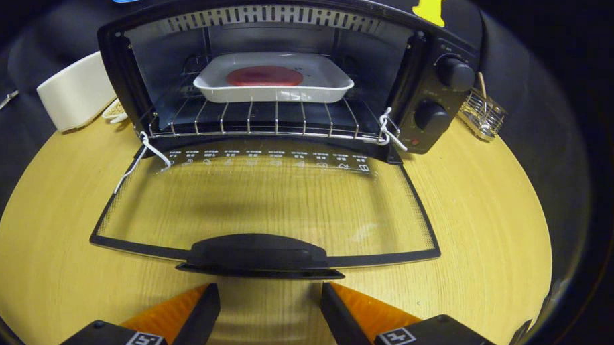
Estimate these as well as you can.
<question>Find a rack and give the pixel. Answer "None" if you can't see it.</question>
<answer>265,122</answer>
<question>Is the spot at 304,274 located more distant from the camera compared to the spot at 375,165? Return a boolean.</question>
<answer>False</answer>
